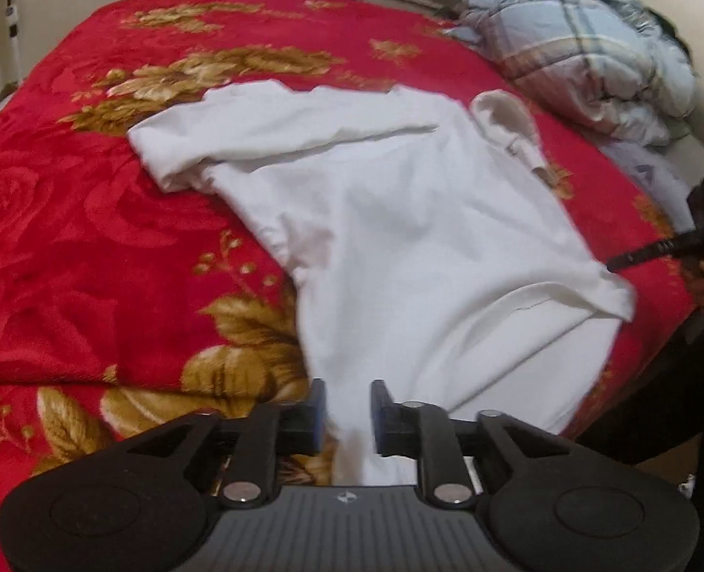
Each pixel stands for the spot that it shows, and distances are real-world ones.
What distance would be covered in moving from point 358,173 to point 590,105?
95.8cm

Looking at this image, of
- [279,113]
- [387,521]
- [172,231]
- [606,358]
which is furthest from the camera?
[279,113]

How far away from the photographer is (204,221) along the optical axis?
0.286m

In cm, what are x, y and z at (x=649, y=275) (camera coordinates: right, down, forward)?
(54.6, -2.6, 49.3)

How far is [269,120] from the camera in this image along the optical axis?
0.371 metres

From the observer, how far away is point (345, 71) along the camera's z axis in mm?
596

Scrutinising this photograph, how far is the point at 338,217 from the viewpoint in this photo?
0.285 meters

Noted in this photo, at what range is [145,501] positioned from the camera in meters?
0.049

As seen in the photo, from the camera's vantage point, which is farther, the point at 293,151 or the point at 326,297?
the point at 293,151

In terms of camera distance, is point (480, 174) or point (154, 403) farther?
point (480, 174)

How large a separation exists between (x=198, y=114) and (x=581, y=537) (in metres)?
0.439

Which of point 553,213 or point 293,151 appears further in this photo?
point 553,213

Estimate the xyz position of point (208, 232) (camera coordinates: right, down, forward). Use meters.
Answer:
(-0.119, -0.045, 0.280)

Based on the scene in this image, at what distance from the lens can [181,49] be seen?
0.546 meters

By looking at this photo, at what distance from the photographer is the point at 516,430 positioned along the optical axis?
0.276ft

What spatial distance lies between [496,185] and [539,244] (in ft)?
0.347

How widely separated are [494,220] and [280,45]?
601 mm

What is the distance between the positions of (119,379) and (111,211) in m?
0.163

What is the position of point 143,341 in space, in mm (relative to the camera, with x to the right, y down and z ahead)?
(-140, 36, 211)

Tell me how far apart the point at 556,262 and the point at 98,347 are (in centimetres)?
45.2

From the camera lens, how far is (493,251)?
1.145 feet

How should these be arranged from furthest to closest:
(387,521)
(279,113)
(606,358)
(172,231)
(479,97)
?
(479,97)
(279,113)
(606,358)
(172,231)
(387,521)

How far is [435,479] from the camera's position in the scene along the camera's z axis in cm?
6.3
